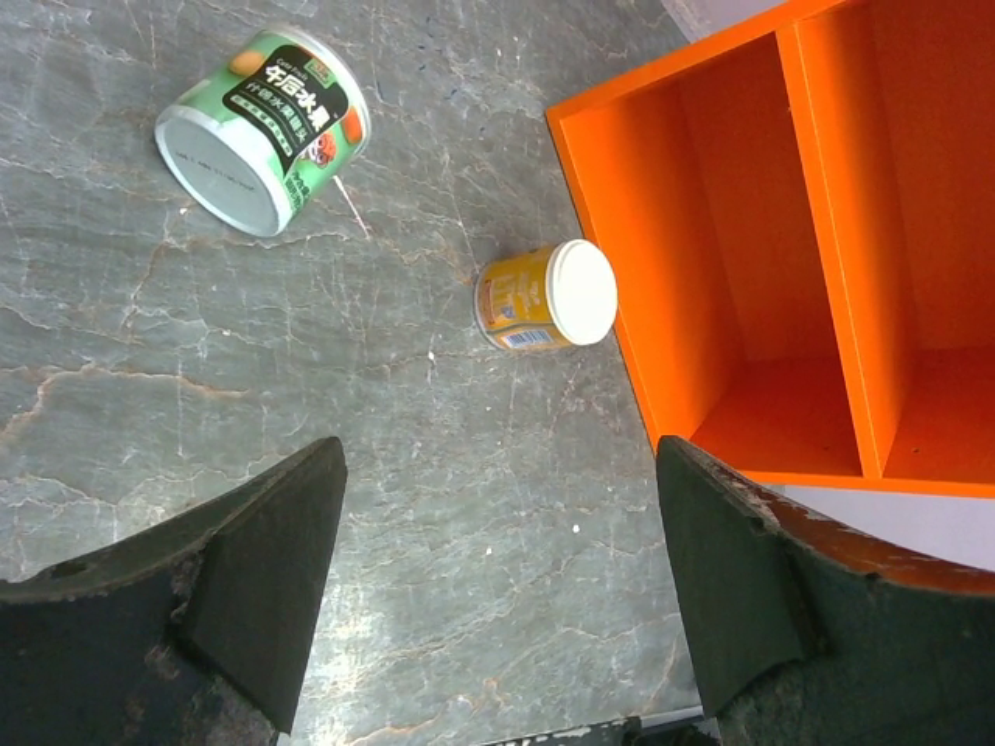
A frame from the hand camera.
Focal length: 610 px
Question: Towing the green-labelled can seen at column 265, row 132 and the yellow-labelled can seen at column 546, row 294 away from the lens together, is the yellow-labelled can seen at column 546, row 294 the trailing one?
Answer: No

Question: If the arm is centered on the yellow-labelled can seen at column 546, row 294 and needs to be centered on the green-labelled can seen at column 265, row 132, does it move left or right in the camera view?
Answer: Left

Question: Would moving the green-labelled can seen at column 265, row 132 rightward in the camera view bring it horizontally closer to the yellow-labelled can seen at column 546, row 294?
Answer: Yes

